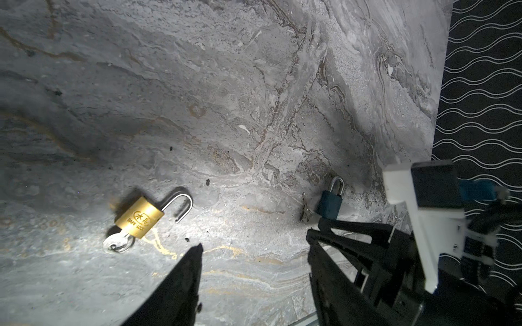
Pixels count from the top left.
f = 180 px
**Question:** How long is a straight line from the fingertips to the blue padlock @ column 329, row 207 in meters?
**Answer:** Right now, the blue padlock @ column 329, row 207 is 0.196 metres from the gripper tips.

**Question:** Which side of the fingers is the open-shackled brass padlock @ column 142, row 215 on, and how far over in meters?
**Answer:** Lining my fingers up with the open-shackled brass padlock @ column 142, row 215 takes a sideways move of 0.087 metres to the left.

**Question:** remaining gripper advance to the open-shackled brass padlock @ column 142, row 215 in meters?
**Answer:** Along where the gripper points, the separation between its tips and the open-shackled brass padlock @ column 142, row 215 is 0.045 metres.

